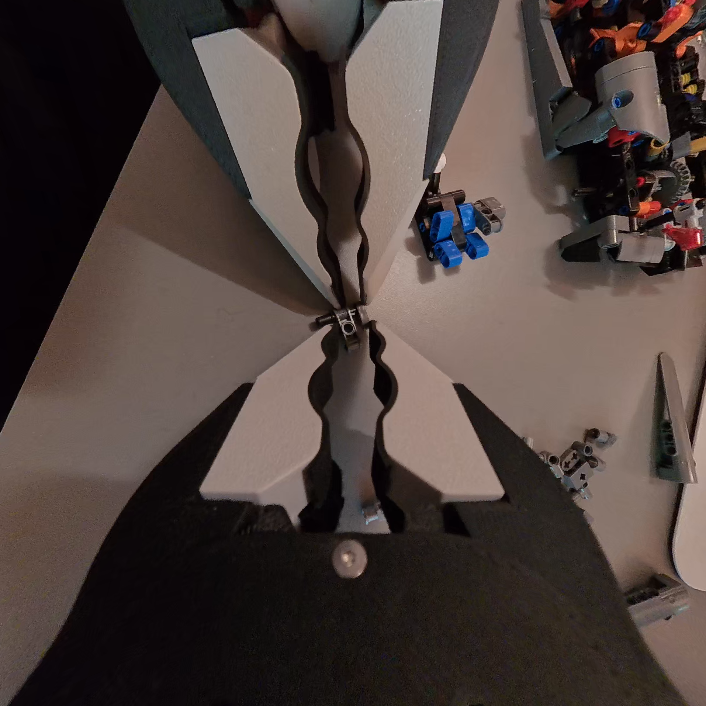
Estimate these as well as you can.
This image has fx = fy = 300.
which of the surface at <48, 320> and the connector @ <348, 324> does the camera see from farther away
the surface at <48, 320>
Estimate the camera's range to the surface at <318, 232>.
11.5 centimetres
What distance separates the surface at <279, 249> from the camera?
15.1 centimetres
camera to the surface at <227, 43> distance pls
7.8 centimetres
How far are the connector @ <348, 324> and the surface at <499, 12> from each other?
22.2 centimetres
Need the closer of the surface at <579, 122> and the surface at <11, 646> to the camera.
the surface at <11, 646>
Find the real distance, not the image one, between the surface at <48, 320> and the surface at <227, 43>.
22.2 centimetres
